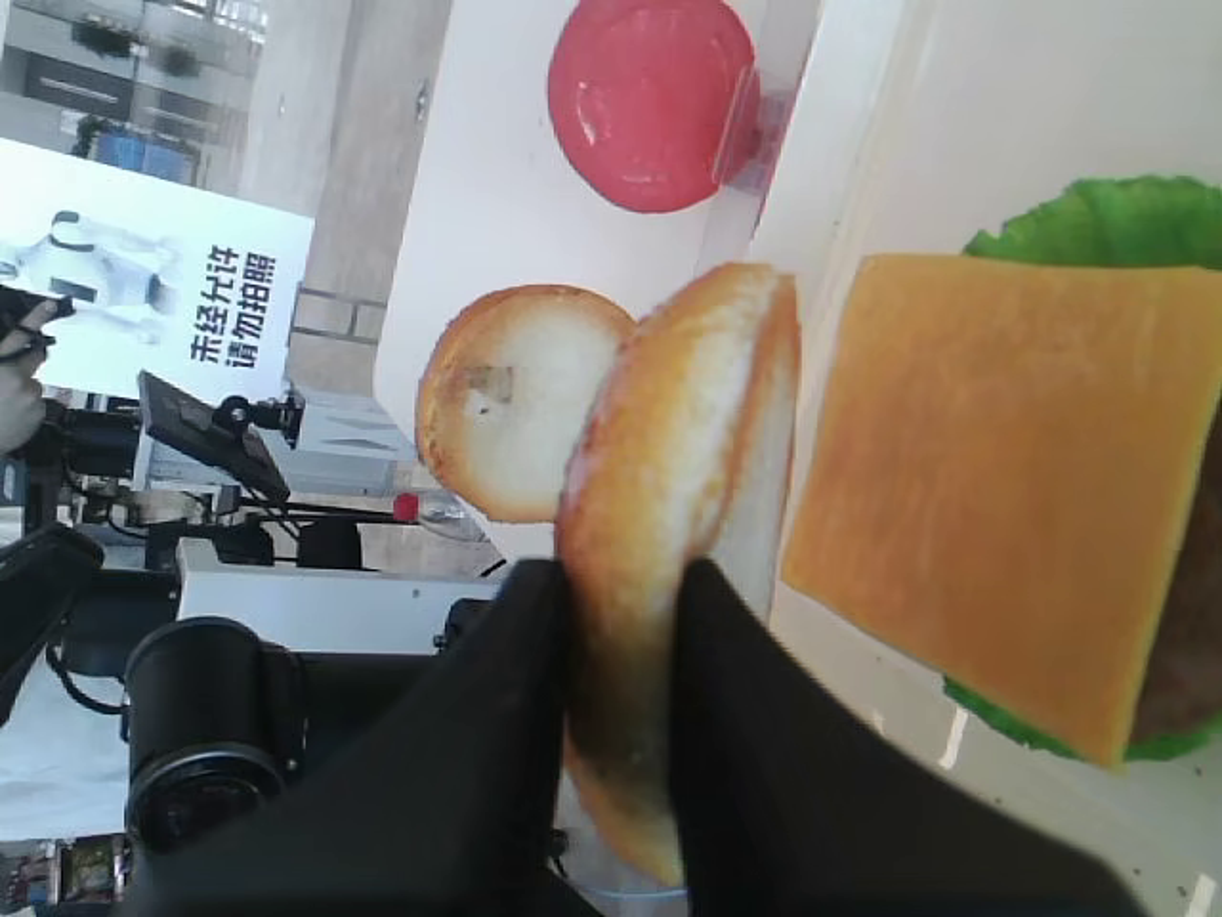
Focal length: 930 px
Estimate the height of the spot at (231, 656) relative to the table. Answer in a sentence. Its height is 13.0 cm.
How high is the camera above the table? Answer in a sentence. The camera is at 20.5 cm.
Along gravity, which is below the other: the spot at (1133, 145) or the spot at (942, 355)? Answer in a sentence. It's the spot at (1133, 145).
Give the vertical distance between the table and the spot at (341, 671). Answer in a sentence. Its height is 8.1 cm.
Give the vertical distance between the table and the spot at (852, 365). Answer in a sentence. It's 4.8 cm up.
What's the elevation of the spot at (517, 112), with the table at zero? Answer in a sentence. It's 0.0 cm up.
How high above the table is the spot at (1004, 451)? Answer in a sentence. It's 4.9 cm up.
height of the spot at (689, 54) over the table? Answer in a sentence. Its height is 4.0 cm.
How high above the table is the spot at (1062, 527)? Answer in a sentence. It's 4.8 cm up.
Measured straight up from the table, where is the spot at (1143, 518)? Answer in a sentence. It's 4.8 cm up.
